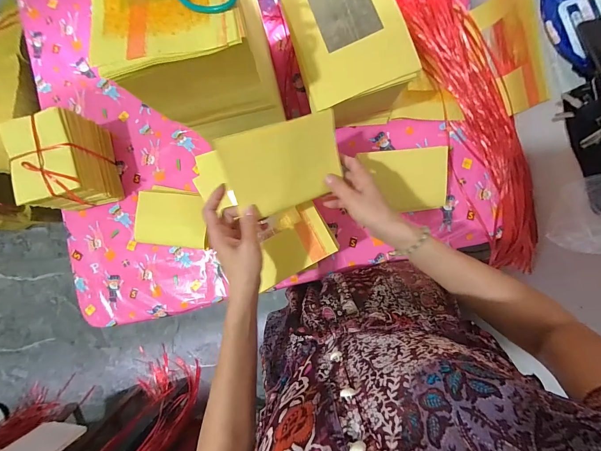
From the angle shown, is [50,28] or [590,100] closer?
[590,100]

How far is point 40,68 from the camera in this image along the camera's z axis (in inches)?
26.47

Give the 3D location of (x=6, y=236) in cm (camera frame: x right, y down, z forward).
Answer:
(-141.8, 5.3, 143.5)

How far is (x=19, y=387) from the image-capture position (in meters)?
1.418

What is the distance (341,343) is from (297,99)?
1.696 feet

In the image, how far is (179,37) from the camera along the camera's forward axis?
1.028 feet

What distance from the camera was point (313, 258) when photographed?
48.4 cm

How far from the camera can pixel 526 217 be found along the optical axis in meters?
0.580

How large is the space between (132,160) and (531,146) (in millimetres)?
824

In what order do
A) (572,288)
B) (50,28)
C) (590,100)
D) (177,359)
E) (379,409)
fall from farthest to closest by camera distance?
1. (177,359)
2. (50,28)
3. (572,288)
4. (590,100)
5. (379,409)

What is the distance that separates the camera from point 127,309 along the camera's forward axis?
2.146 feet

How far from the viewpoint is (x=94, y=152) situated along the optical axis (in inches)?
23.21

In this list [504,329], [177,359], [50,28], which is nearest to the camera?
[504,329]

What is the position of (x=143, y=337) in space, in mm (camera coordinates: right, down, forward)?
(-735, 524, 1395)

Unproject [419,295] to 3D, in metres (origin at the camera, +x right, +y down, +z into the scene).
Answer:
(0.179, 0.105, 0.443)

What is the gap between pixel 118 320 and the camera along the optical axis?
0.652m

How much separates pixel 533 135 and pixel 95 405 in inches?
77.01

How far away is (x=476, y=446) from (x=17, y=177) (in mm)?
730

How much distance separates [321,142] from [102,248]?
0.557 metres

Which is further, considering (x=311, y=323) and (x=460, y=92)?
(x=460, y=92)

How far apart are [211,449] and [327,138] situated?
1.329 feet

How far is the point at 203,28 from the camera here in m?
0.311

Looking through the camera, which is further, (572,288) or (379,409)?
(572,288)
